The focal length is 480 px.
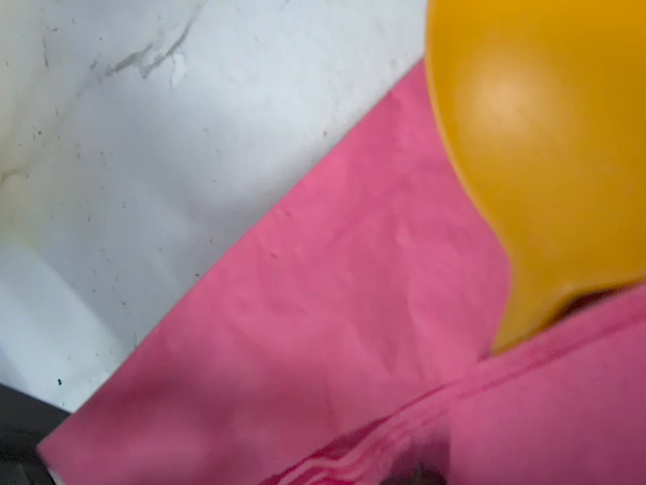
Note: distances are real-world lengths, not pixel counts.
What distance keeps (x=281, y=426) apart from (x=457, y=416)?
53mm

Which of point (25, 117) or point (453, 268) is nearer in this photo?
point (453, 268)

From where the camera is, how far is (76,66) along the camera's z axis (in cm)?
17.8

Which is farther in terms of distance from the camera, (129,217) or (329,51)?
(129,217)

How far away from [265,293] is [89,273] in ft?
0.42

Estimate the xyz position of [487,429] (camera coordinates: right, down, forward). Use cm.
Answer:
(2.7, 2.8, 7.4)

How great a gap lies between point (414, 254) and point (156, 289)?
0.12 meters

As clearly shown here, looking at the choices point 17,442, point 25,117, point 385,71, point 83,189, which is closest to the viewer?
point 385,71

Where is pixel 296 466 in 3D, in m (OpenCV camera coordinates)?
(-0.005, 0.049, 0.115)

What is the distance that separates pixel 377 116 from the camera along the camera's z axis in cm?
8.2

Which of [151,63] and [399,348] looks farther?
[151,63]

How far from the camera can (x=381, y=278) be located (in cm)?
8.8

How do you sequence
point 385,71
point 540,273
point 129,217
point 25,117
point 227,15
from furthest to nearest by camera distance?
point 25,117 → point 129,217 → point 227,15 → point 385,71 → point 540,273

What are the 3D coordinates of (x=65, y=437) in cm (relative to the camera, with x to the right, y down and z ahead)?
(-6.4, 4.6, 13.7)

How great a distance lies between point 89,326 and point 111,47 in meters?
0.12

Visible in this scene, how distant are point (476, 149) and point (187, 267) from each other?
109 mm

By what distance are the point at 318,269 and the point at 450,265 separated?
32 millimetres

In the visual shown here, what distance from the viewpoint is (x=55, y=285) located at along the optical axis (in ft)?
0.83

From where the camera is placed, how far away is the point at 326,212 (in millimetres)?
95

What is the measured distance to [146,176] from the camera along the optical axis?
0.517ft

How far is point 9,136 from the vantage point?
252 millimetres

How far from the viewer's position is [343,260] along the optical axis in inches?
3.70

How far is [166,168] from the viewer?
0.15m
